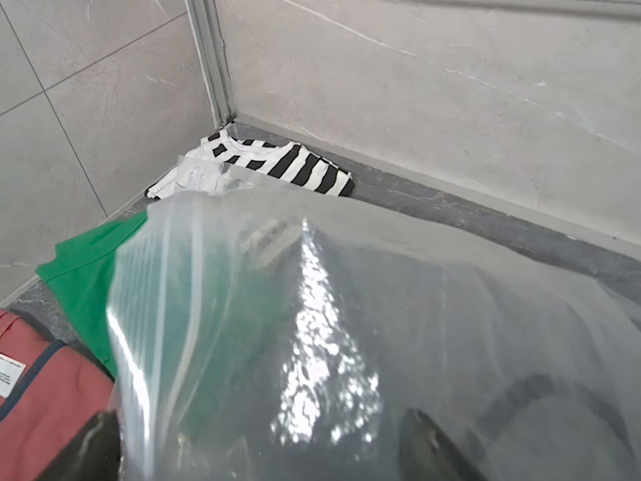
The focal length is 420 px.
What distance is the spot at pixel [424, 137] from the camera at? It's about 58 cm away.
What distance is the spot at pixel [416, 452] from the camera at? It's about 9 cm away.
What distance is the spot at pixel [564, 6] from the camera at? It's about 40 cm away.
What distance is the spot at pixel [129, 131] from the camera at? It's about 63 cm away.
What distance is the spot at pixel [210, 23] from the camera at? It's about 65 cm away.
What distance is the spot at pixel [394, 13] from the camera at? It's about 49 cm away.
